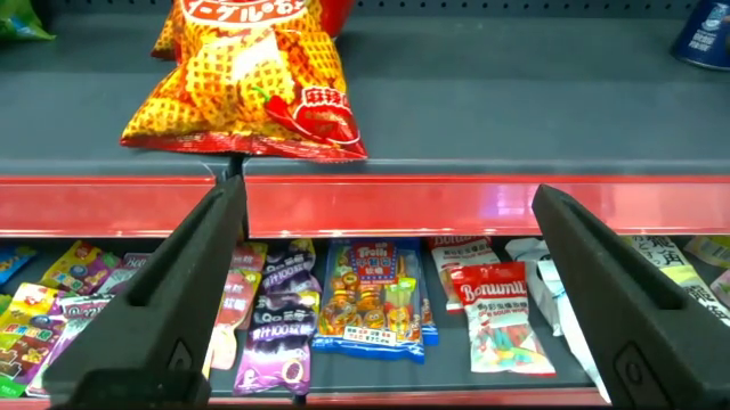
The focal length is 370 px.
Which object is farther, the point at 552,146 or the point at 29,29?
the point at 29,29

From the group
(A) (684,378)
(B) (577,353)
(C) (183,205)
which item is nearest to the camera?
(A) (684,378)

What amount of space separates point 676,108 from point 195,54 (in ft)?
1.21

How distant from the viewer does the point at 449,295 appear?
600 millimetres

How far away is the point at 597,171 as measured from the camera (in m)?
0.25

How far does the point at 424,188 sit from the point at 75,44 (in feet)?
1.27

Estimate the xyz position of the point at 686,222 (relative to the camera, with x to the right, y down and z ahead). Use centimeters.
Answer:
(21.9, 0.7, 25.5)

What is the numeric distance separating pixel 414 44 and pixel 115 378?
1.304 ft

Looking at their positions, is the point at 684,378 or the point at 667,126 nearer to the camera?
the point at 684,378

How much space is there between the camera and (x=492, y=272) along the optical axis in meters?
0.62

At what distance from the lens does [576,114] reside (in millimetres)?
299

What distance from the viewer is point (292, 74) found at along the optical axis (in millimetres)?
215

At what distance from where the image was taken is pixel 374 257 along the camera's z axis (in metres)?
0.63

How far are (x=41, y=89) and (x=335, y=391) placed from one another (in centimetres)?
45.6

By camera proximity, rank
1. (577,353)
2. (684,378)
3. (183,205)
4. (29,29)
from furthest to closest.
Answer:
(577,353) → (29,29) → (183,205) → (684,378)

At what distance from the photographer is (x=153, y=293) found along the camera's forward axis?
79 mm

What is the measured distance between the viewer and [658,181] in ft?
0.81

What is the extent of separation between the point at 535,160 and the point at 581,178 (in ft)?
0.10

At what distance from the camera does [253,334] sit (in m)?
0.55

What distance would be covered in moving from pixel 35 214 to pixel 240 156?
0.13 m

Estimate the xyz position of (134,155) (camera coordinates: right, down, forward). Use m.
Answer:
(-0.149, -0.037, 0.243)

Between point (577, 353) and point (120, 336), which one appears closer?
point (120, 336)

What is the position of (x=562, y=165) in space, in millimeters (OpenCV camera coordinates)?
(130, -30, 245)
